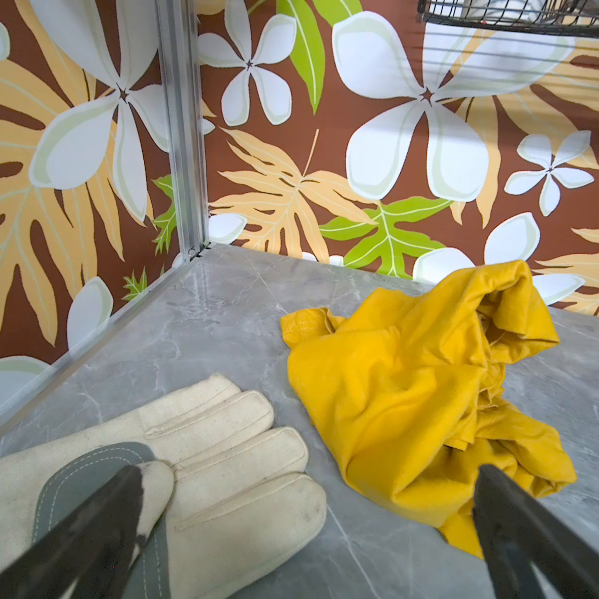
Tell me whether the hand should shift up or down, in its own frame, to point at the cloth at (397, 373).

Down.

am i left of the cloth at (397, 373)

Yes.

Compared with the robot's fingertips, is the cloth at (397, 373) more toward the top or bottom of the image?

Top.

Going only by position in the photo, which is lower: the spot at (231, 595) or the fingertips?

The spot at (231, 595).

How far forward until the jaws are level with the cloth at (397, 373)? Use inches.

5.2 inches.

